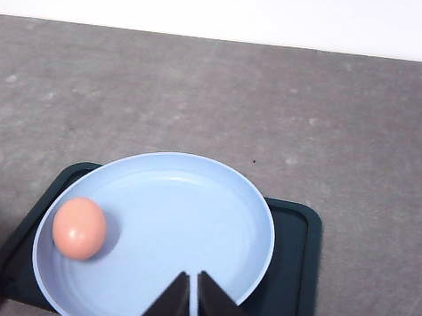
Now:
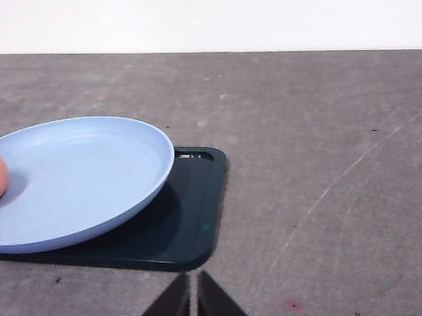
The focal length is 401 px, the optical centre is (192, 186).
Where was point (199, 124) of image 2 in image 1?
[288, 161]
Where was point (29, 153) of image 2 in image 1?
[119, 189]
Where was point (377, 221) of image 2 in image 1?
out of view
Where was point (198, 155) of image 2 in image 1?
[292, 214]
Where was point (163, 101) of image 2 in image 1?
[248, 120]
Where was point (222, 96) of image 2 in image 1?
[311, 121]
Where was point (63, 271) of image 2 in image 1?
out of view
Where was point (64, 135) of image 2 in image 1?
[153, 171]
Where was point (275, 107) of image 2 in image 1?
[371, 147]
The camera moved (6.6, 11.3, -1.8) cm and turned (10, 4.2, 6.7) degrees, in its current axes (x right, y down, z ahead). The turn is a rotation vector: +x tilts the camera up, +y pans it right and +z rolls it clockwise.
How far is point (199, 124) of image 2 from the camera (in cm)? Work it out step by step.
In image 1: (288, 161)
Lens distortion: small
Corrected for the turn = (288, 161) rotated by (-10, -4.2, -6.7) degrees = (258, 222)
Shift in y = 222 - 124 = 98 px
Pixels from centre = 222 - 186 = 36 px
Depth = (focal length × move down - pixels from centre × move ahead) / shift = (401 × 11.3 - 36 × (-1.8)) / 98 = (4531.3 - (-64.8)) / 98 = 4596.1 / 98 = 46.9 cm
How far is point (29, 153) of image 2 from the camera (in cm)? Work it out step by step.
In image 1: (119, 189)
Lens distortion: small
Corrected for the turn = (119, 189) rotated by (-10, -4.2, -6.7) degrees = (92, 271)
Shift in y = 271 - 153 = 118 px
Pixels from centre = 271 - 186 = 85 px
Depth = (focal length × move down - pixels from centre × move ahead) / shift = (401 × 11.3 - 85 × (-1.8)) / 118 = (4531.3 - (-153)) / 118 = 4684.3 / 118 = 39.7 cm
